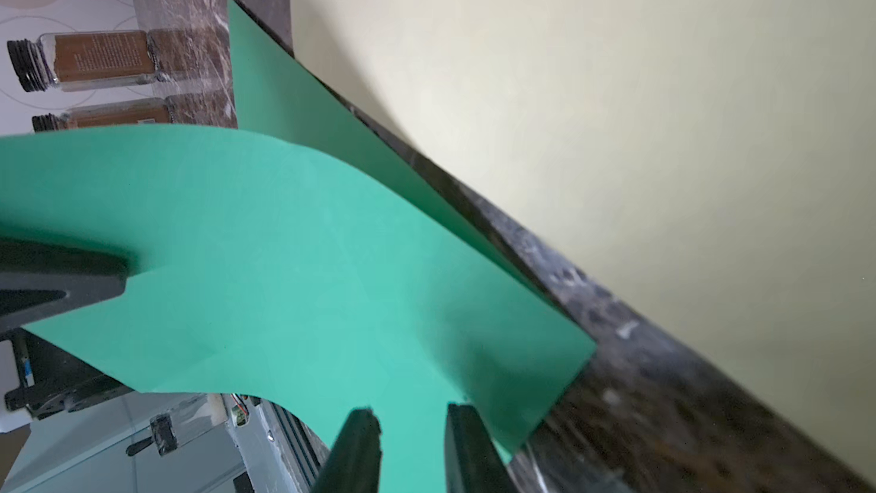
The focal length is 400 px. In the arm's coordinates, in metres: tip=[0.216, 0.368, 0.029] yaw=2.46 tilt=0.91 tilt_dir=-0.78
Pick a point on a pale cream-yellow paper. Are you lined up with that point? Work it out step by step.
Pale cream-yellow paper: at (671, 43)
Going straight down, the gripper lands at: (453, 398)
Gap right in the picture: about 0.032 m
Gap up in the picture: about 0.081 m
Picture right, in the arm's axes = (cos(yaw), sin(yaw)) = (cos(2.46), sin(2.46)) = (-0.777, 0.630)
Picture up, in the arm's axes = (-sin(yaw), cos(yaw)) = (-0.630, -0.777)
Move = gap right * picture right + gap up * picture up = 0.032 * (-0.777, 0.630) + 0.081 * (-0.630, -0.777) = (-0.076, -0.043) m
Target = tip + move = (0.216, 0.368) + (-0.076, -0.043) = (0.140, 0.325) m
Length of the move = sqrt((-0.076)^2 + (-0.043)^2) = 0.087 m
Lined up (within 0.02 m)? 0.087 >= 0.02, so no
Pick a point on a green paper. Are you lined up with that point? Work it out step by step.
Green paper: at (304, 295)
Going straight down, the gripper lands at: (453, 398)
Gap right in the picture: about -0.059 m
Gap up in the picture: about 0.003 m
Picture right, in the arm's axes = (cos(yaw), sin(yaw)) = (cos(2.46), sin(2.46)) = (-0.777, 0.630)
Picture up, in the arm's axes = (-sin(yaw), cos(yaw)) = (-0.630, -0.777)
Move = gap right * picture right + gap up * picture up = -0.059 * (-0.777, 0.630) + 0.003 * (-0.630, -0.777) = (0.044, -0.040) m
Target = tip + move = (0.216, 0.368) + (0.044, -0.040) = (0.260, 0.328) m
Length of the move = sqrt(0.044^2 + (-0.040)^2) = 0.059 m
Lined up (within 0.02 m)? 0.059 >= 0.02, so no
